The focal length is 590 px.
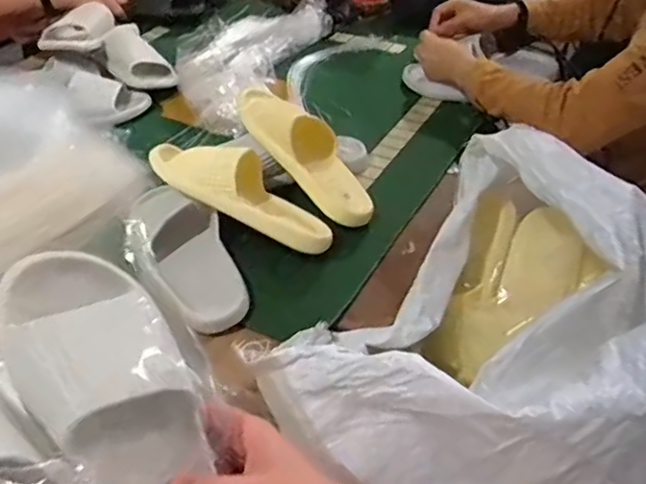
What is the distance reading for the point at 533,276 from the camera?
68.7 centimetres

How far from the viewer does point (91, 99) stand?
108.1 cm

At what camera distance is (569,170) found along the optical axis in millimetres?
669

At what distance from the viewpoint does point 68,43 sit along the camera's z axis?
3.759 ft

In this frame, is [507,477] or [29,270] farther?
[507,477]

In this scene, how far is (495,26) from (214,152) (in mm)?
736

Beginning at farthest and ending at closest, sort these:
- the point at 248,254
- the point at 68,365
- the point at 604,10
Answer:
the point at 604,10
the point at 248,254
the point at 68,365

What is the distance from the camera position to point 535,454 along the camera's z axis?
0.509 meters

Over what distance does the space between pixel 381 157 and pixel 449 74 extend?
0.765ft

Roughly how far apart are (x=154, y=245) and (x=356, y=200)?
28.3 cm

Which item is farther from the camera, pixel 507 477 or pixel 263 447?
pixel 507 477

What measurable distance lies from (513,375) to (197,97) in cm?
72.6

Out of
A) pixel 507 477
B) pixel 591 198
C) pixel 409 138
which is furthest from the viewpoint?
pixel 409 138

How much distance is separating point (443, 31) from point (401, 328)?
2.510 feet

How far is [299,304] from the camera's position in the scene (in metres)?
0.762

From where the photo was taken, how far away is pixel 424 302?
693 mm

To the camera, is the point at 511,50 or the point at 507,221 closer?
the point at 507,221

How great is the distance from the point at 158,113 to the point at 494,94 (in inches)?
24.41

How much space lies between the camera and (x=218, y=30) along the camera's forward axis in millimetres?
1300

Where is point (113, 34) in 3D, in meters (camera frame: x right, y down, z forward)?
(-0.414, -0.412, 1.170)

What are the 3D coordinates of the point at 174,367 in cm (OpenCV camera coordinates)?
(-10.3, 8.7, 40.8)

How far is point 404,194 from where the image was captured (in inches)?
36.94

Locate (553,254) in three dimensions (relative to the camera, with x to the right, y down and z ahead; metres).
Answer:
(0.264, 0.014, 0.677)
